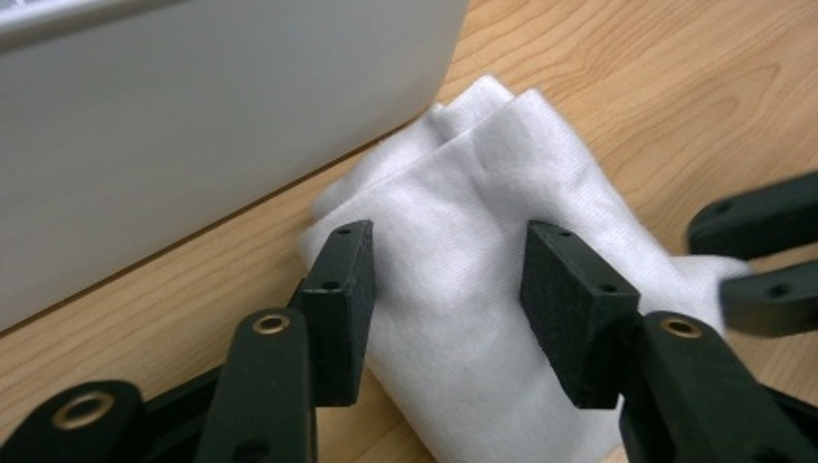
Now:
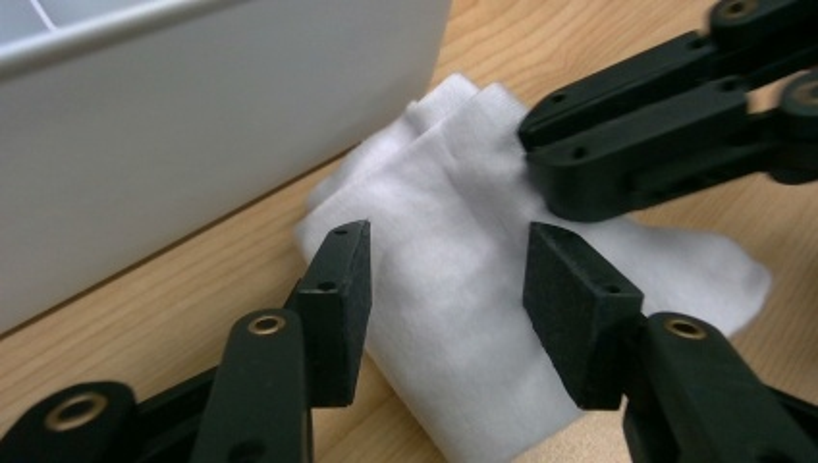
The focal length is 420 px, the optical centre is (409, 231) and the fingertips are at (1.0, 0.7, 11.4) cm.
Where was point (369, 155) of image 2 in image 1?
[387, 159]
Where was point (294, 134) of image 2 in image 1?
[298, 132]
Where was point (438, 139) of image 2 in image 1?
[467, 148]
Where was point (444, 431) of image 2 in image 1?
[442, 438]
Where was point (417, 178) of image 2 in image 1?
[442, 187]
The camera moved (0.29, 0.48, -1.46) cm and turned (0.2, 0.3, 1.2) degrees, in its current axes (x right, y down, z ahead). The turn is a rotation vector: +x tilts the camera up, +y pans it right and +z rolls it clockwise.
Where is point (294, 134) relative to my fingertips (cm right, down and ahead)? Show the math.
In image 1: (298, 132)
Lens distortion: small
Corrected for the turn = (298, 132) rotated by (-0.2, -0.3, -1.2) degrees = (294, 136)
Parallax in y = 136 − 134 = 2 px, too small to triangulate
Estimated depth ≈ 18.2 cm
Right of the camera = (x − centre x) × depth ÷ focal length = (294 − 409) × 18.2 ÷ 420 = -5.0 cm
Down from the camera = (y − centre y) × depth ÷ focal length = (134 − 231) × 18.2 ÷ 420 = -4.2 cm
Offset = (right, down, depth) − fingertips = (-5.0, -4.2, 18.2) − (1.0, 0.7, 11.4) = (-6.0, -4.9, 6.8) cm
Between the fingers? no
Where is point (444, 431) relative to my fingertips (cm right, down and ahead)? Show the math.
In image 1: (442, 438)
Lens distortion: small
Corrected for the turn = (442, 438) rotated by (-0.2, -0.3, -1.2) degrees = (444, 439)
Parallax in y = 439 − 431 = 8 px, too small to triangulate
Estimated depth ≈ 15.9 cm
Right of the camera = (x − centre x) × depth ÷ focal length = (444 − 409) × 15.9 ÷ 420 = 1.3 cm
Down from the camera = (y − centre y) × depth ÷ focal length = (431 − 231) × 15.9 ÷ 420 = 7.6 cm
Offset = (right, down, depth) − fingertips = (1.3, 7.6, 15.9) − (1.0, 0.7, 11.4) = (0.3, 6.9, 4.5) cm
Between the fingers? no
